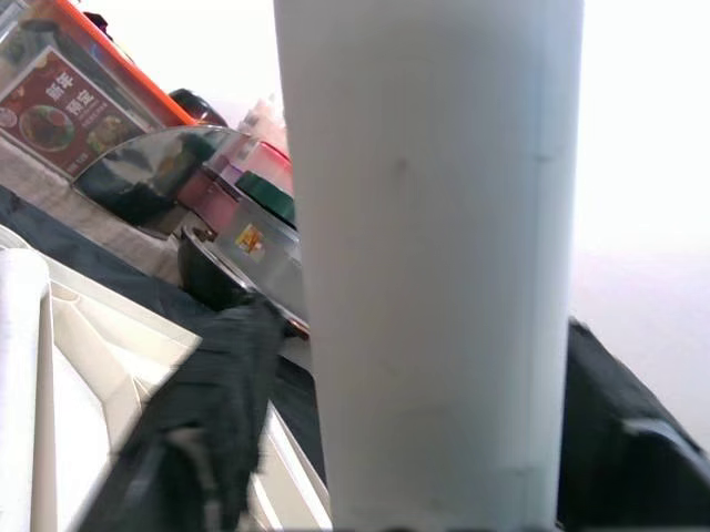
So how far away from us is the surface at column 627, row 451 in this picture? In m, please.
0.061
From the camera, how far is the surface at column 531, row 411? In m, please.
0.062
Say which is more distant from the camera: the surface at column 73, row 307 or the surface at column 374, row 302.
surface at column 73, row 307
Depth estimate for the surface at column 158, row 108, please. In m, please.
0.943
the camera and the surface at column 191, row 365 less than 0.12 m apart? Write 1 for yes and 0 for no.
1
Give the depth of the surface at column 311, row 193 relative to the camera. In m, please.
0.062
